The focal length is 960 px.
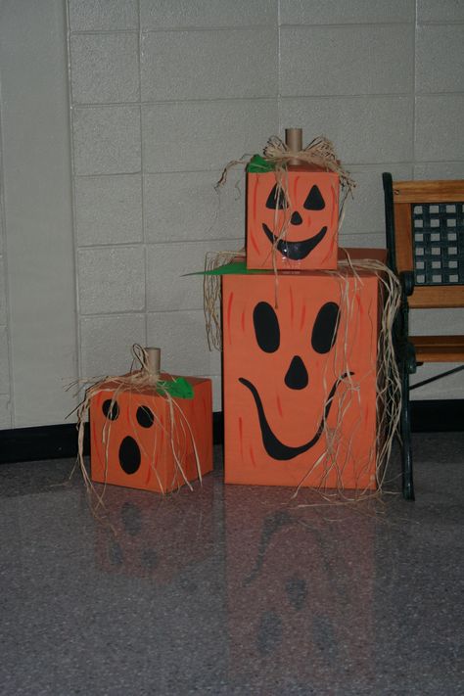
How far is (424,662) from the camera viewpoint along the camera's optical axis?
1809mm

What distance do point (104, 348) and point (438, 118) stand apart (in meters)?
1.32

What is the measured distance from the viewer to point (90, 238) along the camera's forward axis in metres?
3.02

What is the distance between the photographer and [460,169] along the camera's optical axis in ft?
10.4

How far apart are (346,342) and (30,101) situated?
120 centimetres

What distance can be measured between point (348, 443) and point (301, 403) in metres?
0.18

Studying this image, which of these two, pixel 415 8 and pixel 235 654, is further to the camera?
pixel 415 8

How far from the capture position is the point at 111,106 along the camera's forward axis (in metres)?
2.97

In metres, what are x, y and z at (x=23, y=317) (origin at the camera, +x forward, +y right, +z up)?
(3.02, -0.66, 0.10)

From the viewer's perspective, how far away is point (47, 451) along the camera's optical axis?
3.11 meters

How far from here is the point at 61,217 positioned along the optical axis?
2.99 meters

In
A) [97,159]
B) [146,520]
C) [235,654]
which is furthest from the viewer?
[97,159]

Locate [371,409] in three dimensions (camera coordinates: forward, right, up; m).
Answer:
(2.67, 0.39, -0.17)

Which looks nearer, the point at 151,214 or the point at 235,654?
the point at 235,654

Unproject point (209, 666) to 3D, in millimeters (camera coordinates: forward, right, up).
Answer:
(1799, -41, -598)

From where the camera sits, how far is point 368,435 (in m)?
2.69

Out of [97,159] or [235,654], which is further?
[97,159]

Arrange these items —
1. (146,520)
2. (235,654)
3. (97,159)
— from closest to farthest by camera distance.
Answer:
1. (235,654)
2. (146,520)
3. (97,159)

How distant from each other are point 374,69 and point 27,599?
1964mm

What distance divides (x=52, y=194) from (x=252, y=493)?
3.64 feet

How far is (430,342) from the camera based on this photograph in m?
2.89

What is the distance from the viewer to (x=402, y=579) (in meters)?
2.16

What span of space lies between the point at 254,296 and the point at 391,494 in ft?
2.23
